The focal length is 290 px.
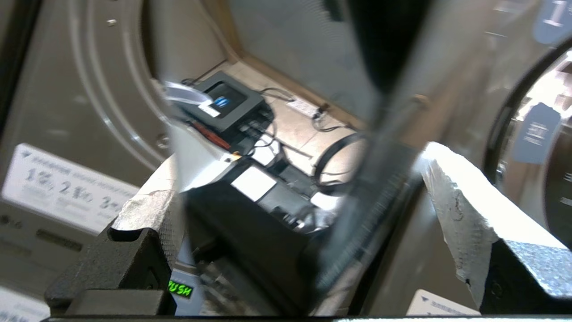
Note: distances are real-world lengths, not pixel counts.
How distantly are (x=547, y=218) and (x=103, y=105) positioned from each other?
2.420ft

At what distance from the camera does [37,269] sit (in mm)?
470

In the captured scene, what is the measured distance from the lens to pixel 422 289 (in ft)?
1.61

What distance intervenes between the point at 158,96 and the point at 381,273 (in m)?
0.50

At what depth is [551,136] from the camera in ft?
1.49

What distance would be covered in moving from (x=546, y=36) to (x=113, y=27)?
68.5 cm

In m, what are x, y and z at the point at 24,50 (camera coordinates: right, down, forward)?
(-0.419, -0.176, 0.459)

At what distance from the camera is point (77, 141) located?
1.492ft

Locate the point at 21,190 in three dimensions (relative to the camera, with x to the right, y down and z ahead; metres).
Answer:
(-0.425, 0.047, 0.460)

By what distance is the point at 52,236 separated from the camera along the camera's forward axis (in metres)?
0.47

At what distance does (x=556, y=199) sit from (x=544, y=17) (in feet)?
0.94

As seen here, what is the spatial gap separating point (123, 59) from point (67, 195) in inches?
9.29

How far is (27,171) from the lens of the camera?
45.7 cm

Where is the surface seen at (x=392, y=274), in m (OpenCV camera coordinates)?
(0.187, 0.201, 0.513)

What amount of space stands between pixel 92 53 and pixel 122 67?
47mm

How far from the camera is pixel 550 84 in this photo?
1.476 feet

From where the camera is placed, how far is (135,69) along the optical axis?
0.48 metres

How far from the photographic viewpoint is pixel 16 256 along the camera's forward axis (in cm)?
46.9
